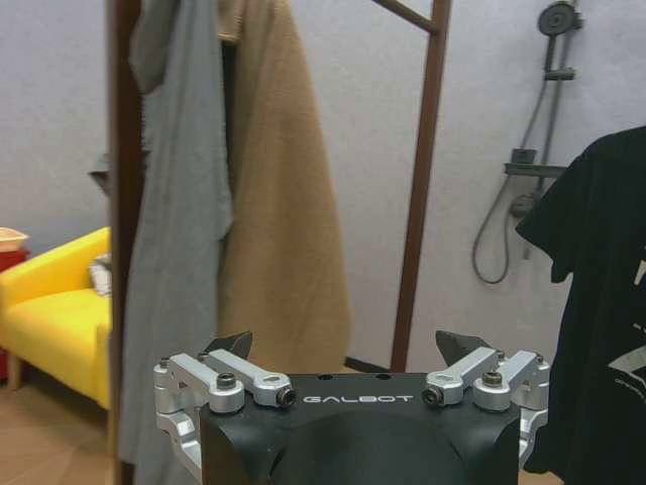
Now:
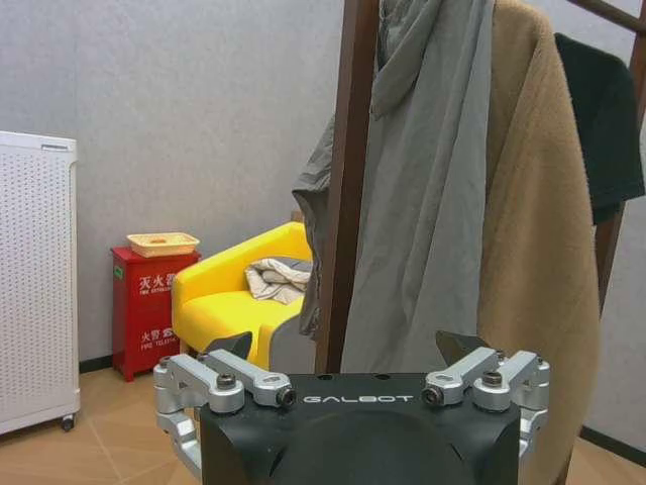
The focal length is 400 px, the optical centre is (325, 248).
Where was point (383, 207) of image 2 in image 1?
[147, 184]
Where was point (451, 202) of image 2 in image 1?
[180, 173]
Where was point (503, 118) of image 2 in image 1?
[251, 92]
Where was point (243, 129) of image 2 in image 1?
[80, 109]
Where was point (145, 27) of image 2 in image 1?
out of view
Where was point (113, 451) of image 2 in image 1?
out of view
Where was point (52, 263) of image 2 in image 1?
out of view
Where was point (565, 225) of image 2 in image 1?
[305, 196]
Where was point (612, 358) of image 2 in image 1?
[445, 322]
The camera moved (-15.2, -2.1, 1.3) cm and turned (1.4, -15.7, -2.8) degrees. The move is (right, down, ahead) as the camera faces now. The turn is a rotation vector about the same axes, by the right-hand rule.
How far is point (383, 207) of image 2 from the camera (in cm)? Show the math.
Same point in image 1: (147, 184)
Lens distortion: small
Corrected for the turn = (147, 184) rotated by (-1.4, 15.7, 2.8) degrees = (270, 193)
Disparity in x = 270 − 383 = -113 px
Pixels from centre = 270 − 325 = -55 px
Depth = (focal length × move right − pixels from centre × move ahead) ÷ disparity = (400 × (-15.2) − (-55) × 1.3) ÷ (-113) = (-6080 − (-71.5)) ÷ (-113) = -6008.5 ÷ (-113) = 53.2 cm
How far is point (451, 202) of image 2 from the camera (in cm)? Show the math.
Same point in image 1: (180, 173)
Lens distortion: small
Corrected for the turn = (180, 173) rotated by (-1.4, 15.7, 2.8) degrees = (299, 183)
Disparity in x = 299 − 451 = -152 px
Pixels from centre = 299 − 325 = -26 px
Depth = (focal length × move right − pixels from centre × move ahead) ÷ disparity = (400 × (-15.2) − (-26) × 1.3) ÷ (-152) = (-6080 − (-33.8)) ÷ (-152) = -6046.2 ÷ (-152) = 39.8 cm
